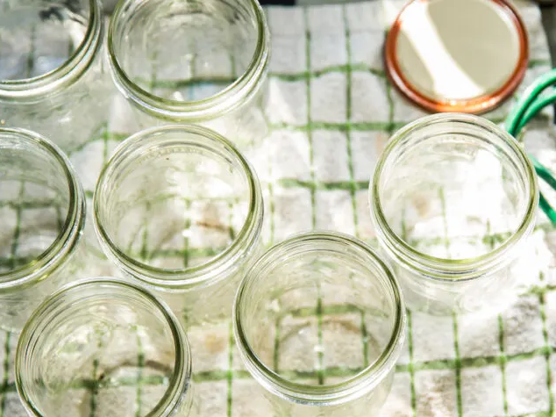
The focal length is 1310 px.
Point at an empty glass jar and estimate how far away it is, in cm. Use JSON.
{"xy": [454, 211], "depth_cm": 70.8}
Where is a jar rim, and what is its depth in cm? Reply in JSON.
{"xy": [353, 380], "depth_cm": 61.7}
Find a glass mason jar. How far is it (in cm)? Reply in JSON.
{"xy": [321, 331], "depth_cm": 69.2}
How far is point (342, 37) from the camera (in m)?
0.736
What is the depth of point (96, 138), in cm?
72.0
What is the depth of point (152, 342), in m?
0.688
